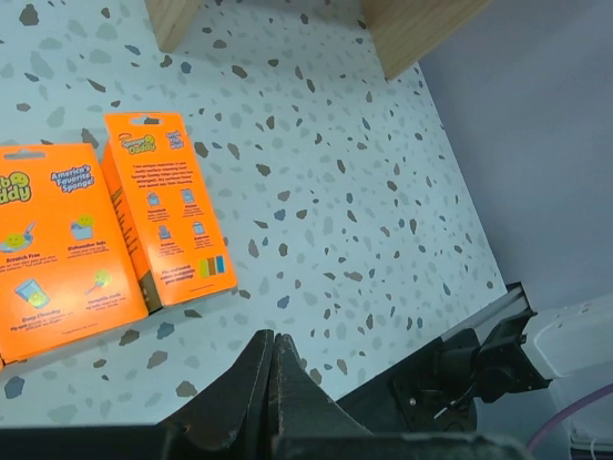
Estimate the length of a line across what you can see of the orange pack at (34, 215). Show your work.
Real size ≈ 14.9 cm
Edge pixels: (13, 148), (75, 339)
Apparent size = √((75 - 13)² + (339 - 148)²) = 201 px
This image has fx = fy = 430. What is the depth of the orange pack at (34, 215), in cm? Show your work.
Depth = focal length · real size / apparent size = 430 · 14.9 / 201 = 31.9 cm
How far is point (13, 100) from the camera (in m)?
0.36
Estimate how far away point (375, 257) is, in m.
0.58
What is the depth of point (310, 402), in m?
0.09
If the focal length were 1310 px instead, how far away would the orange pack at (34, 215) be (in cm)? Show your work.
Depth = focal length · real size / apparent size = 1310 · 14.9 / 201 = 97.1 cm
